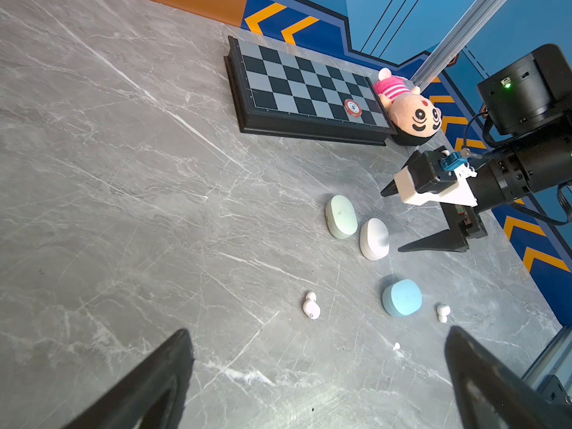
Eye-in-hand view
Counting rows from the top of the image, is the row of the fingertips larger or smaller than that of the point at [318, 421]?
Smaller
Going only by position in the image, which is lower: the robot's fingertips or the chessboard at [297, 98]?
The robot's fingertips
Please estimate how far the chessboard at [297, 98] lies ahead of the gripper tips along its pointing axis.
About 391mm
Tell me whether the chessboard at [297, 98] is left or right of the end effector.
Left
